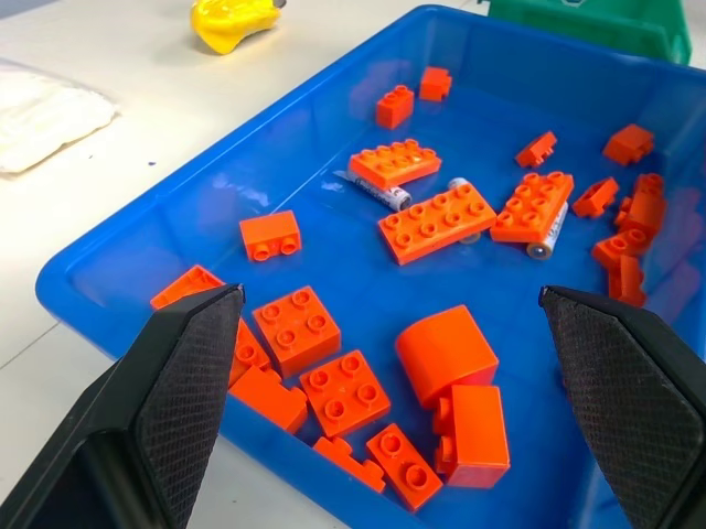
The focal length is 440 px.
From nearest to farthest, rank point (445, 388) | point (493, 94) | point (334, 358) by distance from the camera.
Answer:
point (445, 388) → point (334, 358) → point (493, 94)

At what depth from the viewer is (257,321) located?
197 mm

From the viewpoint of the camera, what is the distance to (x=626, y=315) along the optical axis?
0.07 m

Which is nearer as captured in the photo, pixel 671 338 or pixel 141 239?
pixel 671 338

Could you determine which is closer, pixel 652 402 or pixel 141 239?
pixel 652 402

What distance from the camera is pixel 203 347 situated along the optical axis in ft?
0.26

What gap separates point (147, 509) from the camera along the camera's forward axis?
61mm

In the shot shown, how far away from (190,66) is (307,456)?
0.39m

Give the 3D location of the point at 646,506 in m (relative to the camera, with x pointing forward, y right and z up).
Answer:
(0.065, 0.045, -0.037)

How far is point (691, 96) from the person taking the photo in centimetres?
29.4

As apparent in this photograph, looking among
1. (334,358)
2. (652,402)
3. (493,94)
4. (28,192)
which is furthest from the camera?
(493,94)

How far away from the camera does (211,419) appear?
3.22 inches

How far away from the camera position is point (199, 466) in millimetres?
75

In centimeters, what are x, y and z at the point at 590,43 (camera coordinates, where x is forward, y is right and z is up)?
(31.2, 17.6, 16.5)

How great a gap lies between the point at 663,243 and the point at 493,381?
0.12m

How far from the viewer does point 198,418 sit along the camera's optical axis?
2.95 inches

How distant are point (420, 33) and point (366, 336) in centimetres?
26.4

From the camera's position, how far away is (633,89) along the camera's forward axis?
1.010ft

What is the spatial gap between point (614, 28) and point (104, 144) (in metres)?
0.38

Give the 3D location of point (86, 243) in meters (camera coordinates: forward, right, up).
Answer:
(0.172, -0.106, 0.010)

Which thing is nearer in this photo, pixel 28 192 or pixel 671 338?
pixel 671 338

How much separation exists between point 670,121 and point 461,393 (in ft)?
0.92
